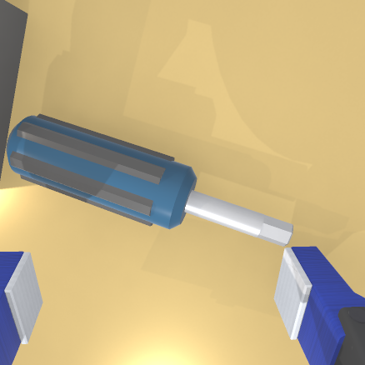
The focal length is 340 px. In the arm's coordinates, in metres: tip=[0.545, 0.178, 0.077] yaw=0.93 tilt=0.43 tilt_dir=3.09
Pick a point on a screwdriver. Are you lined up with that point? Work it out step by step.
Screwdriver: at (124, 178)
Spot straight below the gripper: (171, 254)
Error right in the image ≈ -0.010 m
Error up in the image ≈ 0.034 m
Image right, in the arm's axes = (cos(yaw), sin(yaw)) = (cos(0.93), sin(0.93)) = (0.598, 0.802)
Image up, in the arm's axes = (-sin(yaw), cos(yaw)) = (-0.802, 0.598)
Move = error right * image right + error up * image up = -0.010 * (0.598, 0.802) + 0.034 * (-0.802, 0.598) = (-0.033, 0.012) m
New position = tip + move = (0.545, 0.178) + (-0.033, 0.012) = (0.512, 0.190) m
Distance to move = sqrt((-0.033)^2 + 0.012^2) = 0.035 m
Lined up (within 0.02 m)? 0.035 >= 0.02, so no
